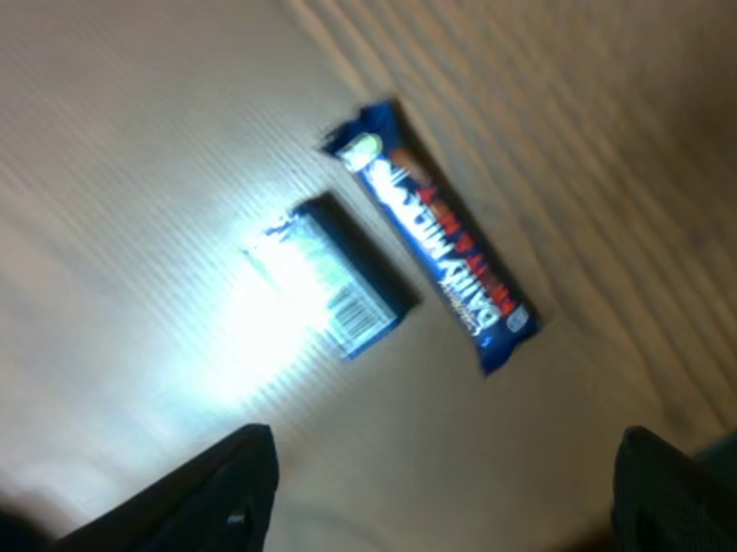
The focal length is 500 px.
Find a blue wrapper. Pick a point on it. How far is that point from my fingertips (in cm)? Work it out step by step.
Where the fingertips would meet: at (435, 453), depth ≈ 9.5 cm
Blue wrapper: at (381, 154), depth ≈ 22.8 cm
Ahead = object depth − fingertip depth = 22.8 − 9.5 = 13.3 cm
Right of the fingertips ≈ -2.6 cm
Down from the fingertips ≈ -9.0 cm
Total distance = √(ahead² + right² + down²) = √(13.3² + (-2.6)² + (-9.0)²) = 16.3 cm
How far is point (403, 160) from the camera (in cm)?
22.9
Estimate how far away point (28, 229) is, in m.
0.281
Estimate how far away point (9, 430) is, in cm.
32.6
